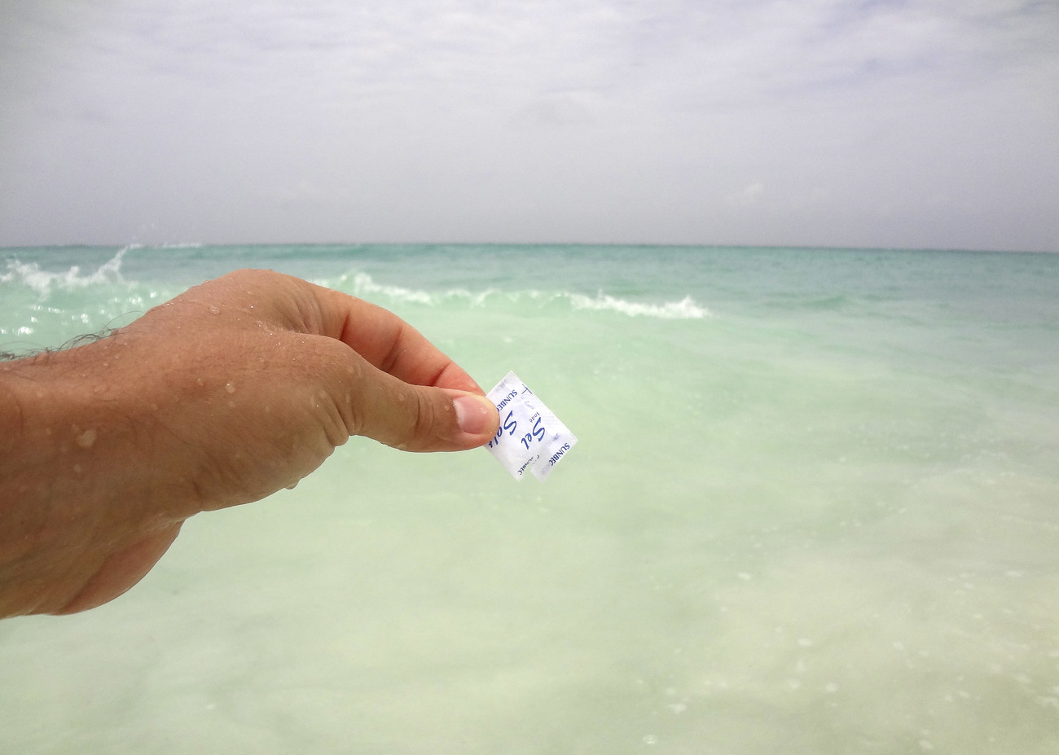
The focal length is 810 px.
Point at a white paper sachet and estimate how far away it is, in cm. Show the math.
Pixel: (526, 431)
Endpoints: (503, 379), (547, 478)
Size in the image = √((547 − 503)² + (478 − 379)²) = 108 px
Actual size ≈ 4.7 cm
Depth = focal length × actual size / size in the image = 810 × 4.7 / 108 = 35.2 cm
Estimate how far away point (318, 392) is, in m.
0.272
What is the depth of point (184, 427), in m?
0.248
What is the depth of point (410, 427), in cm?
31.1
